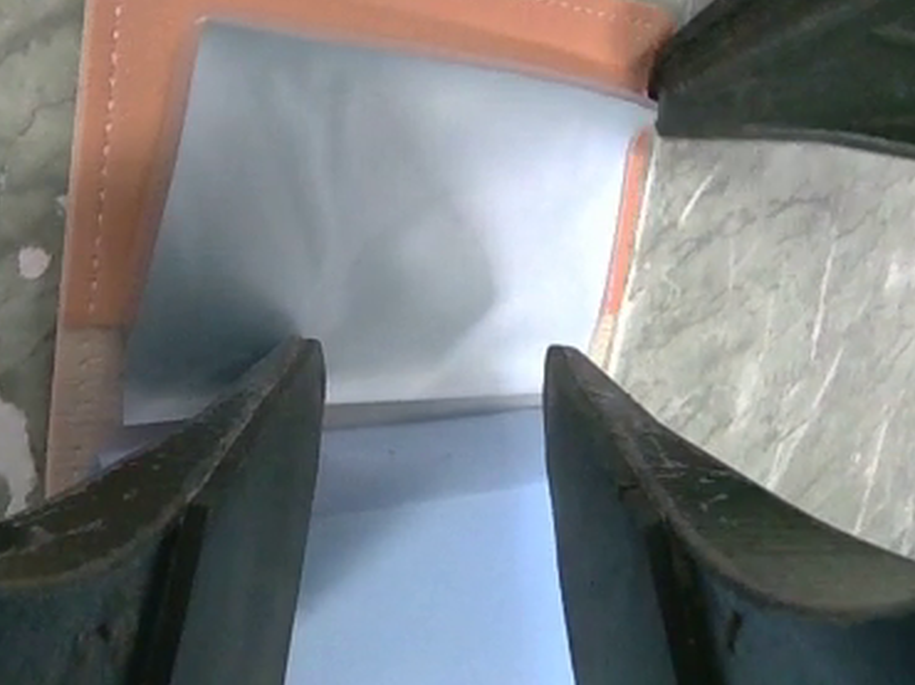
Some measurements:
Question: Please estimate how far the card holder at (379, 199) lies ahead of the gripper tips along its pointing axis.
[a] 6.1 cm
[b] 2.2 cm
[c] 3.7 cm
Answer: b

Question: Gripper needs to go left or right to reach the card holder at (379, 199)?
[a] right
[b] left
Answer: b

